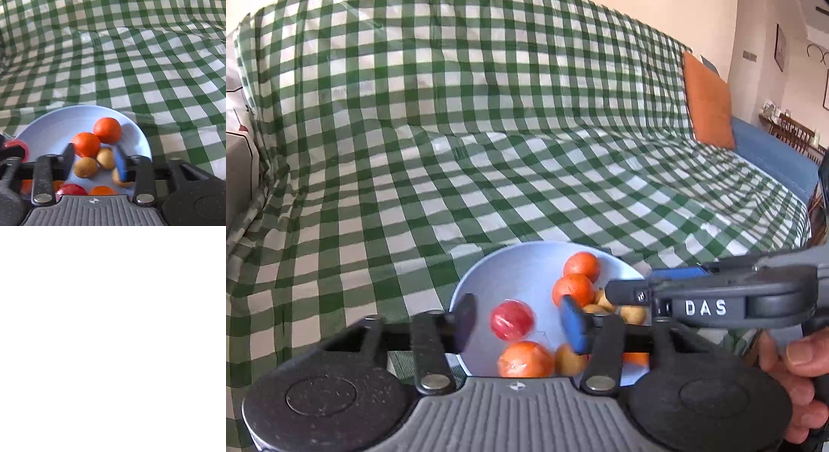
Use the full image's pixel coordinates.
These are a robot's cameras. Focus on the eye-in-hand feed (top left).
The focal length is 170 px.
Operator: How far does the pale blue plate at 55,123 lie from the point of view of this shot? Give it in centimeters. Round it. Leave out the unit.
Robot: 27
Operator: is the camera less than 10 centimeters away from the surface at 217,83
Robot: No.
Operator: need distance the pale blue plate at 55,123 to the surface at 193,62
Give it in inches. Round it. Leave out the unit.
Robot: 14
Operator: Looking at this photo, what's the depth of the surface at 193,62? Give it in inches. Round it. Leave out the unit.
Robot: 15
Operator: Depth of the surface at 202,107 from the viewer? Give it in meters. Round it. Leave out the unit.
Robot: 0.28
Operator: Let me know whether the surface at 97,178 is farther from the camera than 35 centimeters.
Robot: No.
